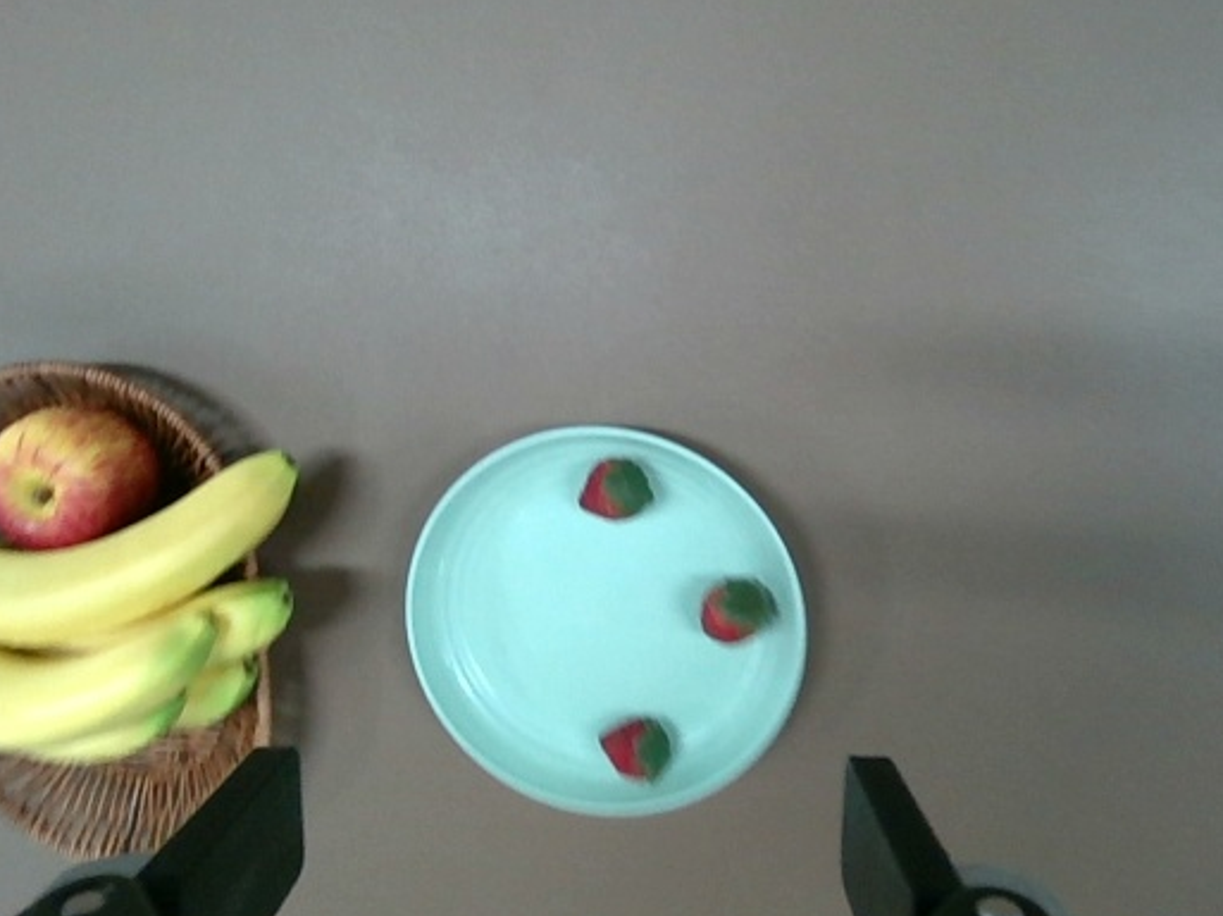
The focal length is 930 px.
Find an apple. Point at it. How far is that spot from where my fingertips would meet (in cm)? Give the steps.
Where the fingertips would meet: at (574, 808), depth ≈ 16.4 cm
Apple: at (67, 475), depth ≈ 42.9 cm
Ahead = object depth - fingertip depth = 42.9 - 16.4 = 26.5 cm
Right of the fingertips ≈ -25.3 cm
Down from the fingertips ≈ -5.4 cm
Distance = √(ahead² + right² + down²) = √(26.5² + (-25.3)² + (-5.4)²) = 37.0 cm
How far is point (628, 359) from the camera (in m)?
0.45
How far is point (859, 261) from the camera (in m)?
0.43
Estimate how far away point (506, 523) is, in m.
0.47
